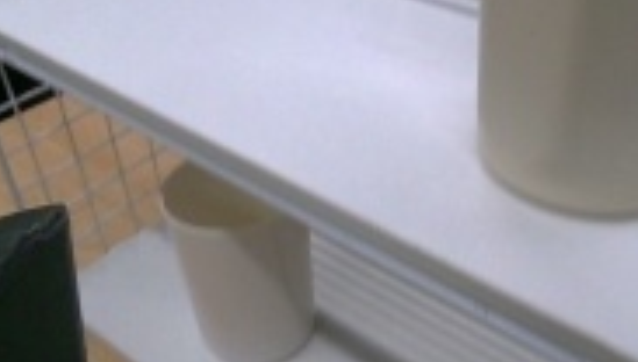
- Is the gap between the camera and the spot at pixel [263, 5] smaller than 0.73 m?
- Yep.
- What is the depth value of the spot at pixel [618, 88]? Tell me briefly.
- 0.199 m or so.
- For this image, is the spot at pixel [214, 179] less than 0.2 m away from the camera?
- Nope.
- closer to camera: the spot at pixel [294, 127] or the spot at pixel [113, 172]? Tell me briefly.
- Going with the spot at pixel [294, 127].
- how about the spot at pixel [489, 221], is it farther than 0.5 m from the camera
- Nope.
